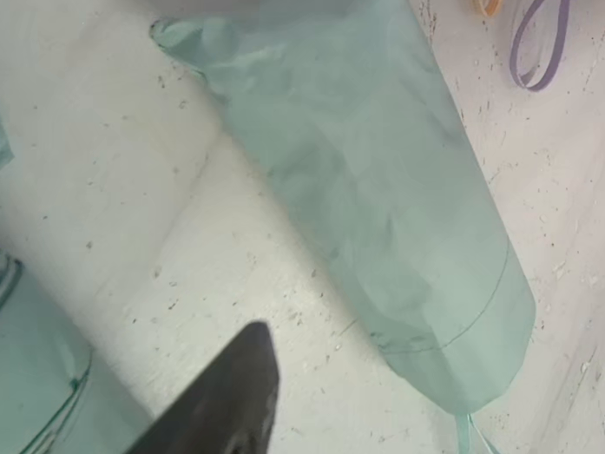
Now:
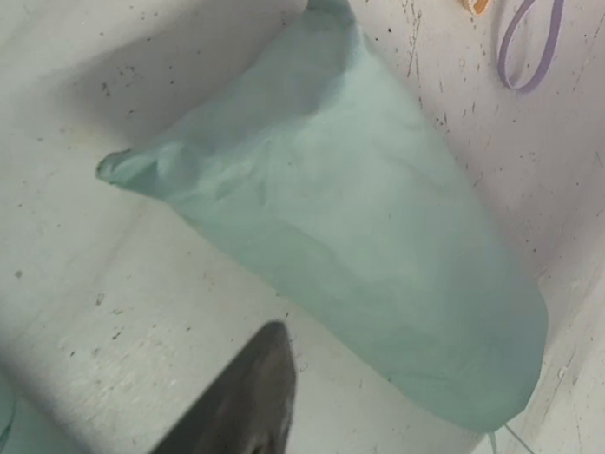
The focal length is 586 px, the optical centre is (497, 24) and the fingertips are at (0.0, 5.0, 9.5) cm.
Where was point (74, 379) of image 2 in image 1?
[136, 345]
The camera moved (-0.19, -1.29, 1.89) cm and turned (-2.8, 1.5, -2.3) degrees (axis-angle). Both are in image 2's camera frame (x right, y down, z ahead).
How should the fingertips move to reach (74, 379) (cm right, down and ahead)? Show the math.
Match in image 1: (136, 345)
Lens distortion: small
With the camera's turn undone = (136, 345) rotated by (2.8, -1.5, 2.3) degrees = (112, 299)
Parallax in y = 299 − 379 = -80 px
Pixels from centre = 299 − 24 = 275 px
Depth = (focal length × move down − pixels from centre × move ahead) / parallax = (586 × (-1.29) − 275 × 1.89) / (-80) = (-755.94 − 519.75) / (-80) = -1275.69 / (-80) = 15.9 cm
Right of the camera ≈ -11.5 cm
Down from the camera ≈ 9.0 cm
From the fingertips = (right, down, depth) − fingertips = (-11.5, 9.0, 15.9) − (0.0, 5.0, 9.5) = (-11.5, 4.0, 6.4) cm
Is that point where the fingertips would close? no
